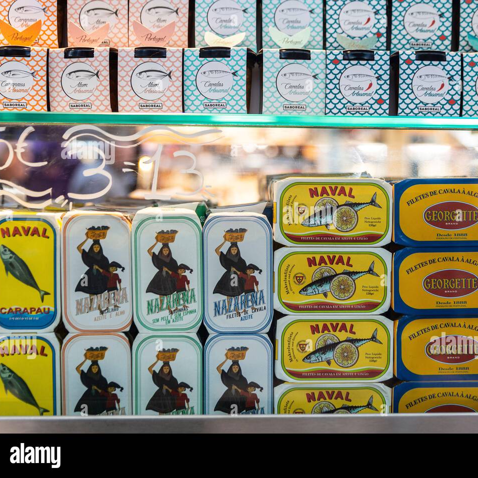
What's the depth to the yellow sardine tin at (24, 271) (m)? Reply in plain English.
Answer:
The distance from the camera to the yellow sardine tin at (24, 271) is 0.500 m.
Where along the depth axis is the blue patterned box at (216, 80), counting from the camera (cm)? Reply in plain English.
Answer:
Relative to the camera, the blue patterned box at (216, 80) sits at a depth of 51.0 cm.
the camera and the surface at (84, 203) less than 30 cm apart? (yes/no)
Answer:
no
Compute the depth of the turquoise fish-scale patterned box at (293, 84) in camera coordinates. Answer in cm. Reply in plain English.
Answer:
The turquoise fish-scale patterned box at (293, 84) sits 51.4 cm from the camera.
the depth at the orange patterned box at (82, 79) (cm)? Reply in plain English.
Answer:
The orange patterned box at (82, 79) has a depth from the camera of 50.7 cm.
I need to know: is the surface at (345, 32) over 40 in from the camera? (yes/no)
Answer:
no
